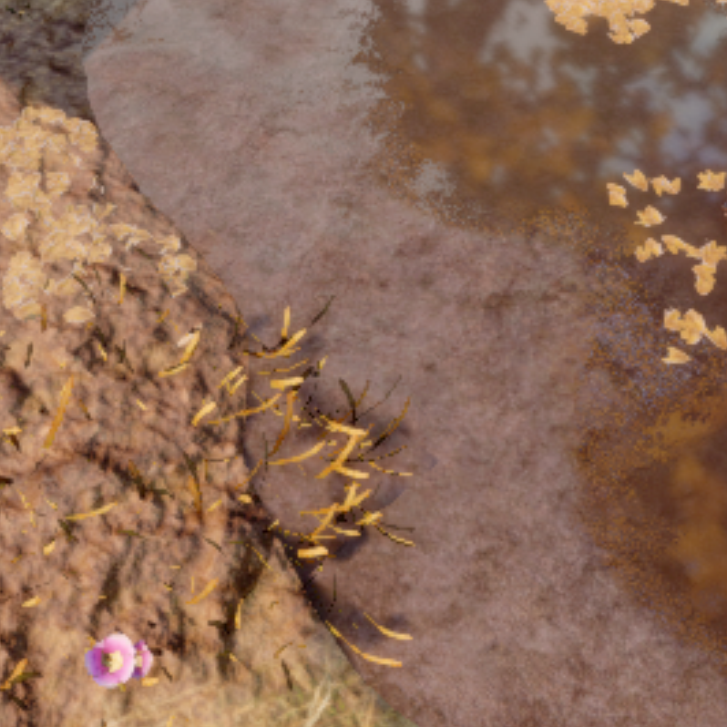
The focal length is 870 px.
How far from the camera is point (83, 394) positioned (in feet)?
14.6

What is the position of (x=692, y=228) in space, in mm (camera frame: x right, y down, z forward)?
(1902, -848, 5504)

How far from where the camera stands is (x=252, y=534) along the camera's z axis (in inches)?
172

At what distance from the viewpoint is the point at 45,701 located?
12.6 feet

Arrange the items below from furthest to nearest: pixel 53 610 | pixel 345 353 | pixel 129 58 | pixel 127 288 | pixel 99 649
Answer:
pixel 129 58 → pixel 345 353 → pixel 127 288 → pixel 53 610 → pixel 99 649

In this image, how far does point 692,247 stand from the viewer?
5.43 metres

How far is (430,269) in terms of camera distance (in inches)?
205

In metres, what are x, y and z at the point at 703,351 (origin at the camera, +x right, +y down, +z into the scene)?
(1.78, -0.12, 5.13)

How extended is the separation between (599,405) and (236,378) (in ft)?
6.21

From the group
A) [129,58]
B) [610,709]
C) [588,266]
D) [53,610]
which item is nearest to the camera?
[53,610]

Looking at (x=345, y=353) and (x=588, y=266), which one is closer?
(x=345, y=353)

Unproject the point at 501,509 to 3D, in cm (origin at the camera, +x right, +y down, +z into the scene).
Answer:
(63, 66, 461)

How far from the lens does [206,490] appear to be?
14.3 feet

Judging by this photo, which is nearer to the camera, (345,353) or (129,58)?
(345,353)

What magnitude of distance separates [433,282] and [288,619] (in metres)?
2.01

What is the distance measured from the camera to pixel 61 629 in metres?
3.90

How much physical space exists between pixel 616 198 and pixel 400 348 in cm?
173

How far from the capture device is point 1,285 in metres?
4.67

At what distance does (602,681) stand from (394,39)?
4.09 metres

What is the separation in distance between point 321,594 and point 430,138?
2.91 meters

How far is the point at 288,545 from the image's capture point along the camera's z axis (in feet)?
14.5

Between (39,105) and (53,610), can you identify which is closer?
(53,610)

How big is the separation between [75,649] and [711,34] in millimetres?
5648
